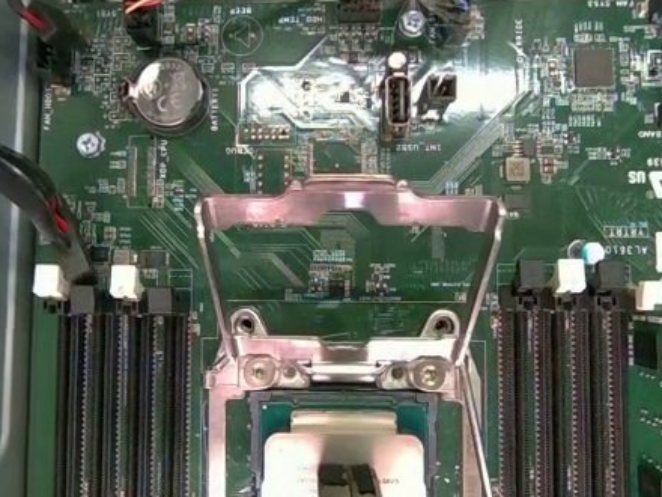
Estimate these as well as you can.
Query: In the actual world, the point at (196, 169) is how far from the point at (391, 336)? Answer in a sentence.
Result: I'd say 7.4 centimetres.
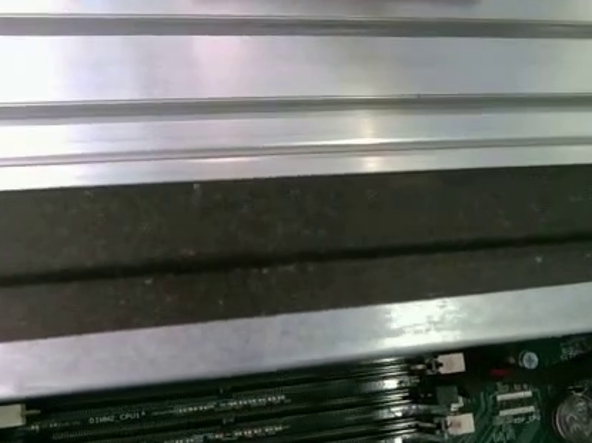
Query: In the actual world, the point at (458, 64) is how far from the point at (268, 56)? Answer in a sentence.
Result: I'd say 9.0 centimetres.
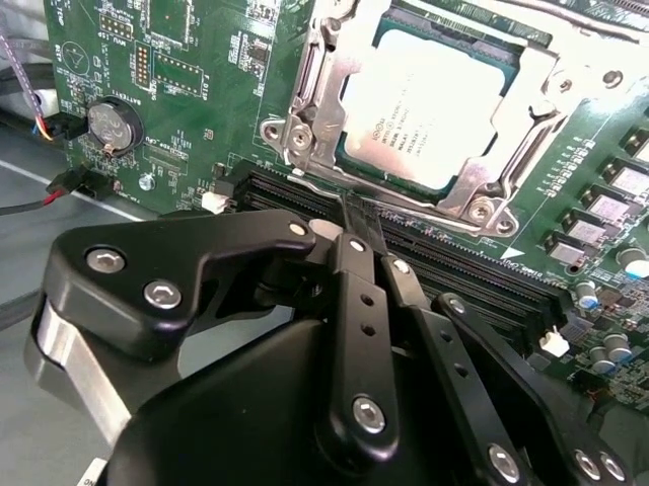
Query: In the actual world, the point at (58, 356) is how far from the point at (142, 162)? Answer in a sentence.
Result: I'd say 12.3 centimetres.
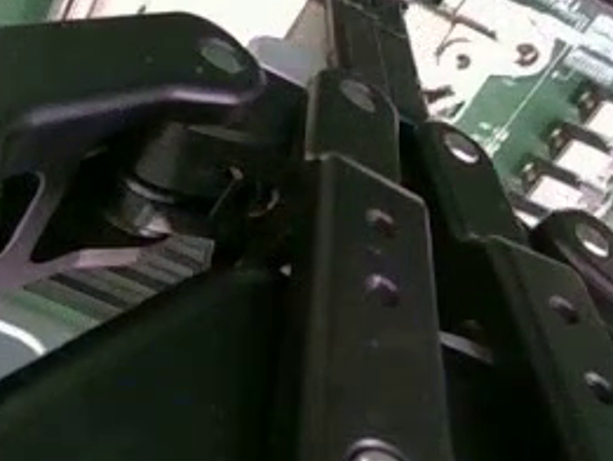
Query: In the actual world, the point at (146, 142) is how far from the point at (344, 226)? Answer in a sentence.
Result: I'd say 2.9 centimetres.
